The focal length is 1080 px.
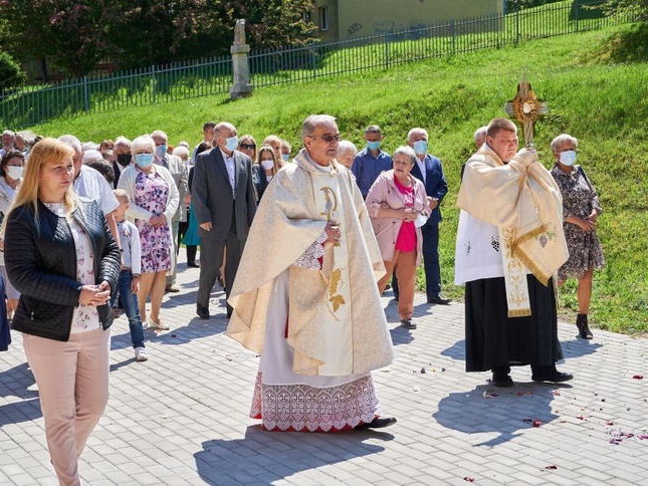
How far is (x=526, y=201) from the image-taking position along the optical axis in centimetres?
876

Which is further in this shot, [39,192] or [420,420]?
[420,420]

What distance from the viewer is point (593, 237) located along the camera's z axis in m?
10.9

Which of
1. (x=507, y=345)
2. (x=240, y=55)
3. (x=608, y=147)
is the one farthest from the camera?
(x=240, y=55)

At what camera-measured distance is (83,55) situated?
3857 cm

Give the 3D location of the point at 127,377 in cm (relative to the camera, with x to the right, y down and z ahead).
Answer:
(-173, 118, 947)

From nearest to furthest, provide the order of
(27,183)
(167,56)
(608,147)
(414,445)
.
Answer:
1. (27,183)
2. (414,445)
3. (608,147)
4. (167,56)

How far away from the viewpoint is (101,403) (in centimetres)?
603

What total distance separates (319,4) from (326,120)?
38.0m

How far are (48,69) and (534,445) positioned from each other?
44877 mm

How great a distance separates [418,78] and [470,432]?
59.1ft

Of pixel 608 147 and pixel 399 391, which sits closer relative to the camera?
pixel 399 391

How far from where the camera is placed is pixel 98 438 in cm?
754

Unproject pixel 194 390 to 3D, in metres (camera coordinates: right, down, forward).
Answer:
(-1.07, 1.22, 8.96)

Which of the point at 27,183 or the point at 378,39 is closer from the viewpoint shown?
the point at 27,183

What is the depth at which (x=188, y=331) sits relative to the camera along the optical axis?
11.5 metres

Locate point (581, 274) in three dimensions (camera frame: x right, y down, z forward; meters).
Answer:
(2.59, 0.32, 10.83)

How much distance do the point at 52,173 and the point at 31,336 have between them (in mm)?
891

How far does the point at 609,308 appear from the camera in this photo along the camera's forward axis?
463 inches

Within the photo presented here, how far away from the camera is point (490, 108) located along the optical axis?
1983 centimetres

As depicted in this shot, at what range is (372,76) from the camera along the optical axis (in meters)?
28.4

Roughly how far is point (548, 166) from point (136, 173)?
26.5ft

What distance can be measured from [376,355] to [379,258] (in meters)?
0.79
